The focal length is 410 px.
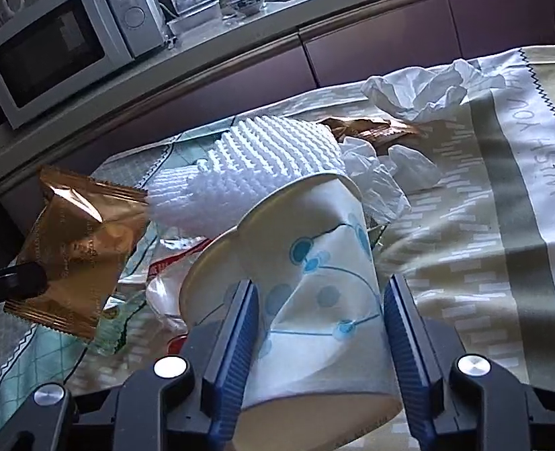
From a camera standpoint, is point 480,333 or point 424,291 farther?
point 424,291

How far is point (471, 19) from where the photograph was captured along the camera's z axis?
75.4 centimetres

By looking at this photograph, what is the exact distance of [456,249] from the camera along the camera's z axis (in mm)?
211

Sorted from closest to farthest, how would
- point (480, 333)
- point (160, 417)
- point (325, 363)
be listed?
point (160, 417), point (325, 363), point (480, 333)

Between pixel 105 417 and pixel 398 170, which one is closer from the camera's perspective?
pixel 105 417

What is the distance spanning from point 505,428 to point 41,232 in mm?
265

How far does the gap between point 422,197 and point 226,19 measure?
81.4 centimetres

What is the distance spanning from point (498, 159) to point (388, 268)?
0.12 m

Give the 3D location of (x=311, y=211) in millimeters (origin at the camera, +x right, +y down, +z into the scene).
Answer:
(11, -5, 135)

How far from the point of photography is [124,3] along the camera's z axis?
0.79 m

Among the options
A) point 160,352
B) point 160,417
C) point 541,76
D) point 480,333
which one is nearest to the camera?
point 160,417

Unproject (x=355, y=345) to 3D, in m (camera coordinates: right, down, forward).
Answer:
(0.018, 0.030, 0.097)

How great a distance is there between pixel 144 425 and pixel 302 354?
4.5cm

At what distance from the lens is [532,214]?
20.5cm

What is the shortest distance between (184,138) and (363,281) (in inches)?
17.80

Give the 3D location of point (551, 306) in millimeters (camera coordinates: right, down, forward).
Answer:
(122, 39, 153)

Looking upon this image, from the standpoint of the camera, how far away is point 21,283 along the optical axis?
221 millimetres

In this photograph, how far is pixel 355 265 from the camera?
11.6 cm

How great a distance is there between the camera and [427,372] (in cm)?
7.5

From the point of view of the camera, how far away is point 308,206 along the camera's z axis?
13.6cm

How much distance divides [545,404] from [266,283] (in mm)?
89

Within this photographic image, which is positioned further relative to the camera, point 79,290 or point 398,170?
point 398,170

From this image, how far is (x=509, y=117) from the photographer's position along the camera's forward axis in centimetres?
28.9
